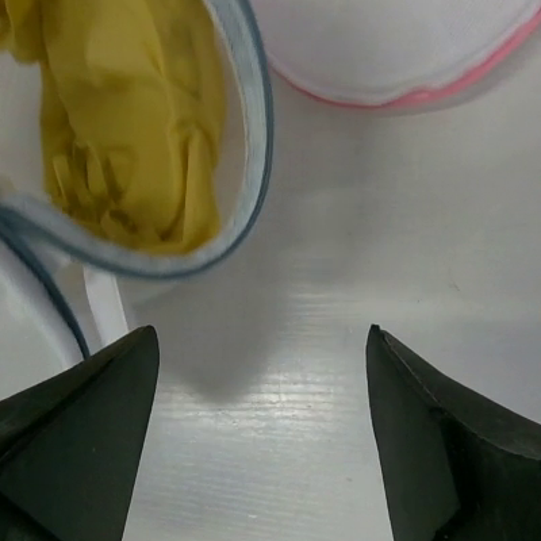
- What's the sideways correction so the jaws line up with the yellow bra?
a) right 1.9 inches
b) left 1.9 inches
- b)
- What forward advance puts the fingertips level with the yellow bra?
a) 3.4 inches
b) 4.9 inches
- a)
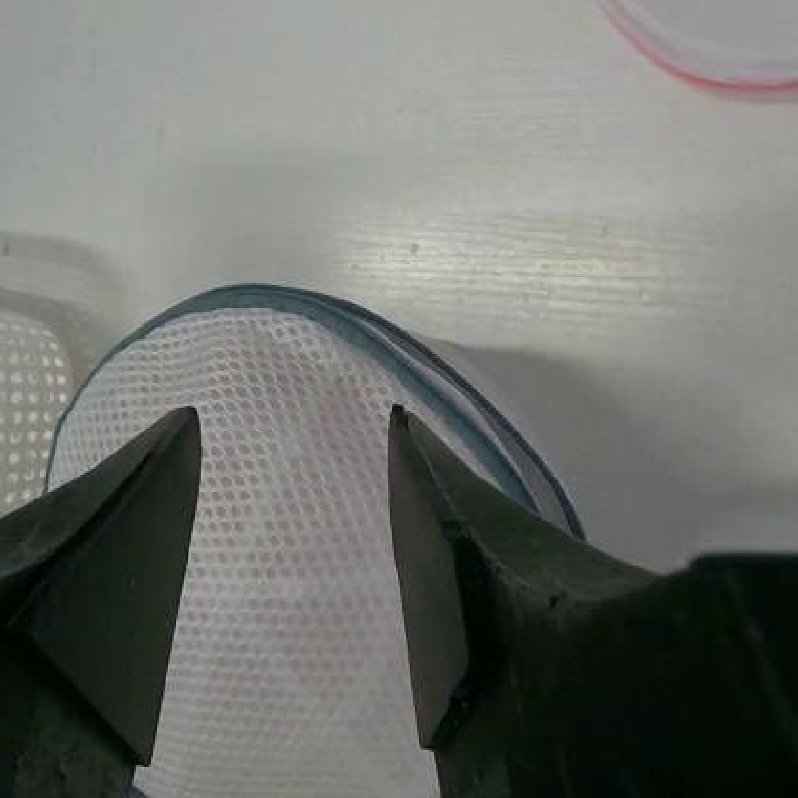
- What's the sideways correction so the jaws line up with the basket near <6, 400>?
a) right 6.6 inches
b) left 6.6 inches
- b)
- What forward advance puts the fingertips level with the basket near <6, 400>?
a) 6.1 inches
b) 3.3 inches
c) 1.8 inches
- a)
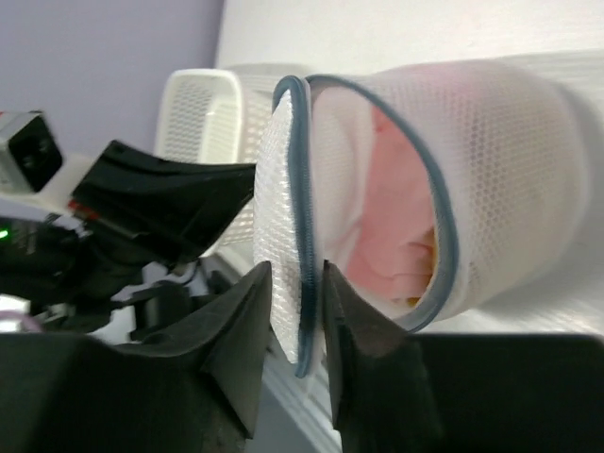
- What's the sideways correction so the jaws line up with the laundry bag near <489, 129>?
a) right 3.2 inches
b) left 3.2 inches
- a)
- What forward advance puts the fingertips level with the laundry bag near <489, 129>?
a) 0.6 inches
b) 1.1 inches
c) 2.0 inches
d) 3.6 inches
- c)
